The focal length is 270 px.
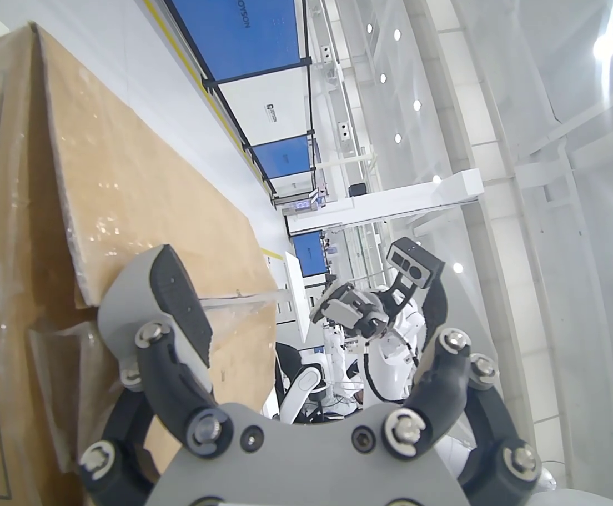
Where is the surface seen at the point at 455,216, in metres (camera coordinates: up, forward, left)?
(1.008, 7.313, -4.163)

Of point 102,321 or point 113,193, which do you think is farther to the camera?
point 113,193

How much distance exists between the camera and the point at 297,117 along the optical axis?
3.675m

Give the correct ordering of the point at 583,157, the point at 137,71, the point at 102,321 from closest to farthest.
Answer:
1. the point at 102,321
2. the point at 137,71
3. the point at 583,157

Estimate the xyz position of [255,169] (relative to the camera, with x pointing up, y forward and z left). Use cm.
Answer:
(158.3, 498.5, 96.2)

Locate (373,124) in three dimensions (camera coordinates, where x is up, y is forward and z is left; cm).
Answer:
(384.8, 782.7, -199.5)

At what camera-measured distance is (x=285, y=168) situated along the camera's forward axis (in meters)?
5.268

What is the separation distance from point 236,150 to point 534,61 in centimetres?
663.0

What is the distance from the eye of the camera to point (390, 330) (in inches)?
15.83

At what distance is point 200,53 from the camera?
2.422 metres

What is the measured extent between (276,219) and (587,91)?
666.6 cm

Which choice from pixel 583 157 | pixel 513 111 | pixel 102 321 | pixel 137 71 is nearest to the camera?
pixel 102 321

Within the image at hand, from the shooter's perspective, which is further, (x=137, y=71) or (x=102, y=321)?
(x=137, y=71)

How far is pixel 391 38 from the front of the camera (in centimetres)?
718.2

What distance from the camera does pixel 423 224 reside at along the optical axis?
26.974 ft

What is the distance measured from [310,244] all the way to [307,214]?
0.854 m

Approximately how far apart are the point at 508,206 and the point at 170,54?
6907mm

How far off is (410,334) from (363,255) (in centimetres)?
869.1

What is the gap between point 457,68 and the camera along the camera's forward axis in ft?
21.283

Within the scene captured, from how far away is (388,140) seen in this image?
7.908 metres

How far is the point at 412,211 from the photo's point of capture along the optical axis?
7.151m

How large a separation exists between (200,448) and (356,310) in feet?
0.889

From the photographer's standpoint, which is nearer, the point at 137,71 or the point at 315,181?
the point at 137,71
